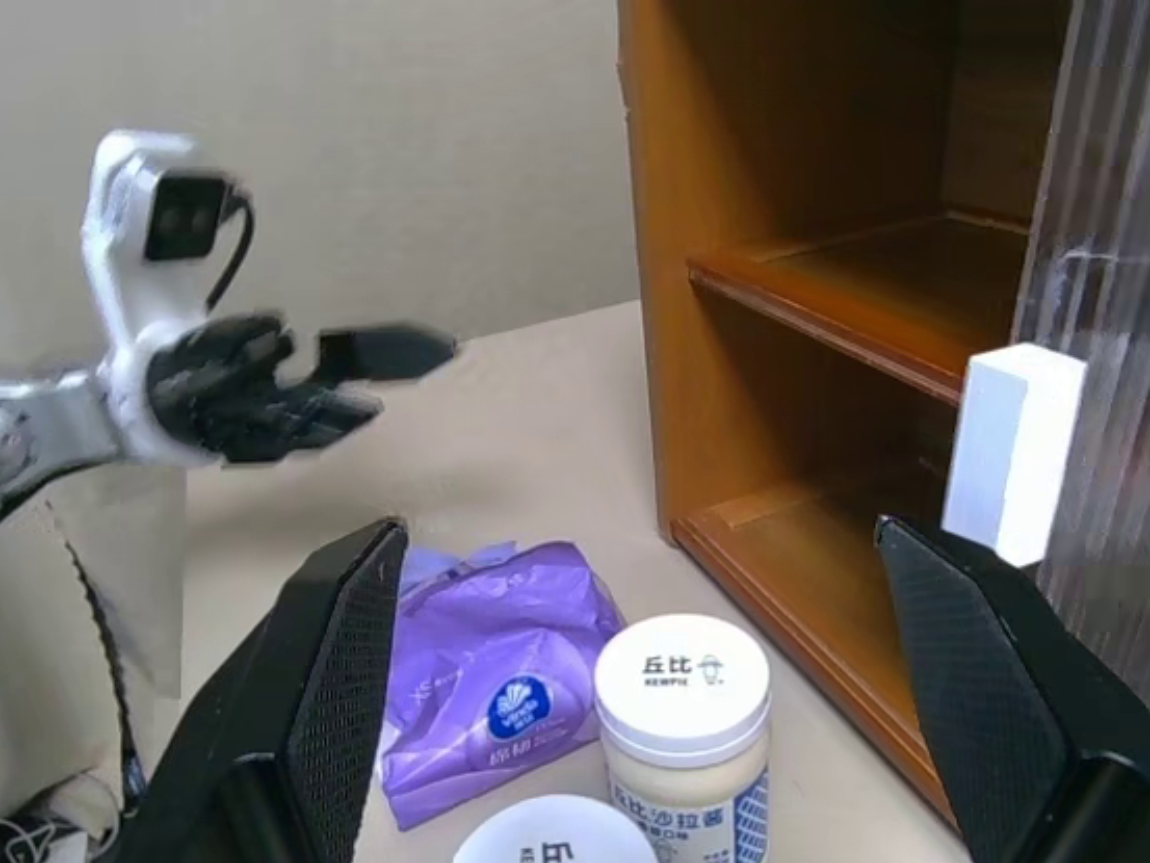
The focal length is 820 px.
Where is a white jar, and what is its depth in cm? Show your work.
Position in the image: (681, 676)
Edges: (606, 756), (768, 756)
Size in the image = 768 - 606 = 162 px
Actual size: about 4.6 cm
Depth = focal length * actual size / size in the image = 820 * 4.6 / 162 = 23.3 cm
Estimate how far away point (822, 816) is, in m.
0.278
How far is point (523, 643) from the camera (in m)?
0.302
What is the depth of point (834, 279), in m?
0.303
